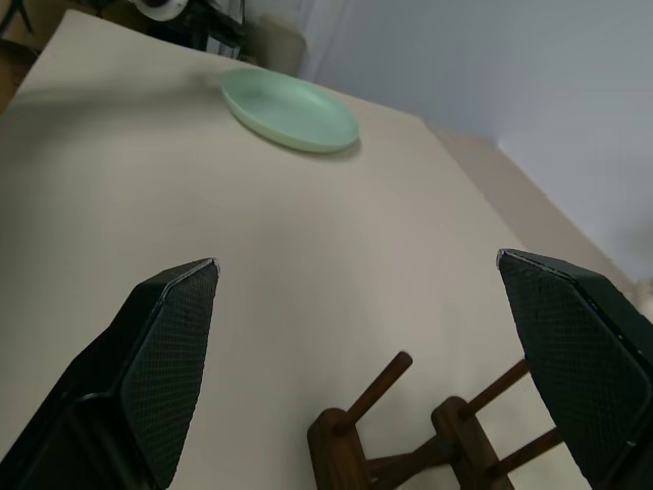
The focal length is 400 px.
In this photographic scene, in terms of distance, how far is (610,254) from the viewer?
2.035ft

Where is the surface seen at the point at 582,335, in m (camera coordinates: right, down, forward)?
(0.045, 0.016, 0.070)

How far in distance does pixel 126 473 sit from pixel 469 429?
10.03 inches

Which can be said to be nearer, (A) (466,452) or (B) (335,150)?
(A) (466,452)

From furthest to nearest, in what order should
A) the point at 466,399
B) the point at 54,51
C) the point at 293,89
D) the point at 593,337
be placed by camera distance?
the point at 293,89, the point at 54,51, the point at 466,399, the point at 593,337

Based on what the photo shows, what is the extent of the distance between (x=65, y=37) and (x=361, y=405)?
0.531 metres

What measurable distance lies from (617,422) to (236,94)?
52.1 cm

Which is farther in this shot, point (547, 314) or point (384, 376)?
point (384, 376)

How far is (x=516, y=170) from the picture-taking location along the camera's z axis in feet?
2.504

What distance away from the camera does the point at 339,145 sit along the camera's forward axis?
51.2 cm

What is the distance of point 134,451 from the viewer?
0.061 m

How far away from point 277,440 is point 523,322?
0.180 meters

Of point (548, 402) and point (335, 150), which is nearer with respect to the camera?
point (548, 402)

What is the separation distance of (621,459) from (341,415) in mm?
188

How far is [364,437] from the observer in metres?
0.248

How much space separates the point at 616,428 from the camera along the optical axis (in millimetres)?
62

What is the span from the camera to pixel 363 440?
24.6 centimetres

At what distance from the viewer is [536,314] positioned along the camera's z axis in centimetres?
8.5

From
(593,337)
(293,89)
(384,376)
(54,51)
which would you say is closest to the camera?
(593,337)

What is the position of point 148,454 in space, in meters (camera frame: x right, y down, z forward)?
(-0.027, 0.033, 0.063)

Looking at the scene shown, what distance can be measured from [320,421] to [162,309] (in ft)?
0.609

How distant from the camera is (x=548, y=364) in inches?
3.18

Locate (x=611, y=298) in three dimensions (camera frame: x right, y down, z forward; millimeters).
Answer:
(50, 10, 69)
